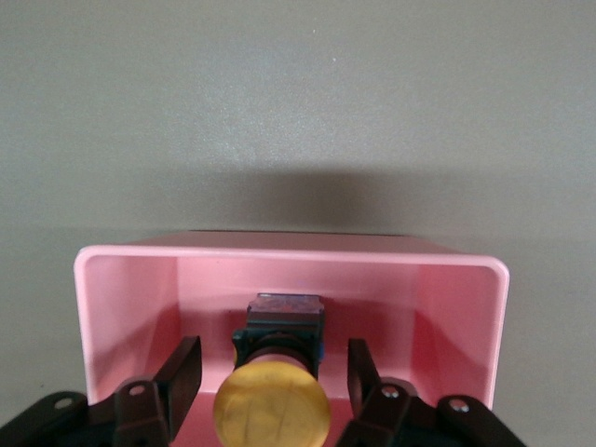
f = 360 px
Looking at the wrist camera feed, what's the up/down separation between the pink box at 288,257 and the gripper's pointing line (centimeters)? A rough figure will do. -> up: 5
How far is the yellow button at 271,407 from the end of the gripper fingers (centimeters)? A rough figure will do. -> 5
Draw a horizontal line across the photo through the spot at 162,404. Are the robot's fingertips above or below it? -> above
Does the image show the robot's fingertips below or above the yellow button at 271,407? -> above
